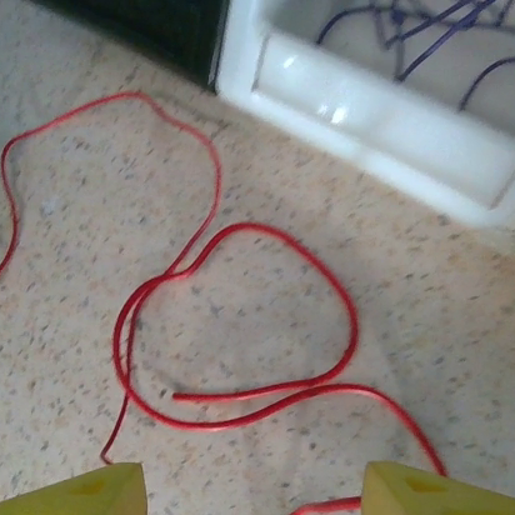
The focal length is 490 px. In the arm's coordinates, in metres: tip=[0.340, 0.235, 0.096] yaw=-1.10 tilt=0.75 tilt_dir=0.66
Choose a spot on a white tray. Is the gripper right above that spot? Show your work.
White tray: pixel (381, 125)
Going straight down, the gripper lands at: (294, 466)
Offset right in the picture ≈ 0.036 m
Offset up in the picture ≈ 0.104 m
Picture right, in the arm's axes = (cos(yaw), sin(yaw)) = (cos(-1.10), sin(-1.10)) = (0.454, -0.891)
Picture up, in the arm's axes = (-sin(yaw), cos(yaw)) = (0.891, 0.454)
Move = offset right × picture right + offset up × picture up = 0.036 × (0.454, -0.891) + 0.104 × (0.891, 0.454) = (0.109, 0.015) m
Goal = tip + move = (0.340, 0.235) + (0.109, 0.015) = (0.449, 0.250) m
Length of the move = √(0.109² + 0.015²) = 0.110 m
Lined up (within 0.02 m)? 0.110 ≥ 0.02, so no
